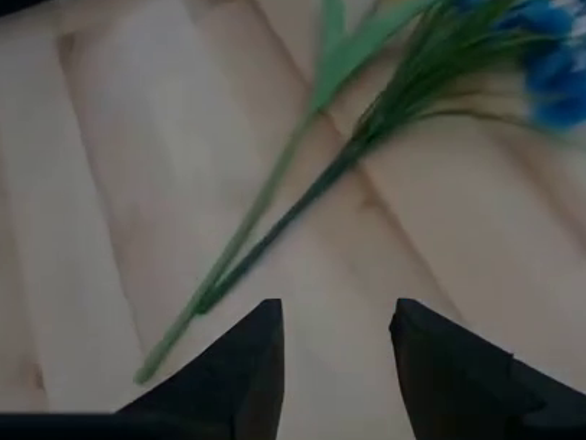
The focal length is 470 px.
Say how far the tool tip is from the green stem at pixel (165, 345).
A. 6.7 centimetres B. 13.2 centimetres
B
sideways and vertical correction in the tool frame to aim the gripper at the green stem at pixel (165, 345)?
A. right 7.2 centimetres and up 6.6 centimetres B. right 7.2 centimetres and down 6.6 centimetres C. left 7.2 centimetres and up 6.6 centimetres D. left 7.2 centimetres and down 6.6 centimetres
D
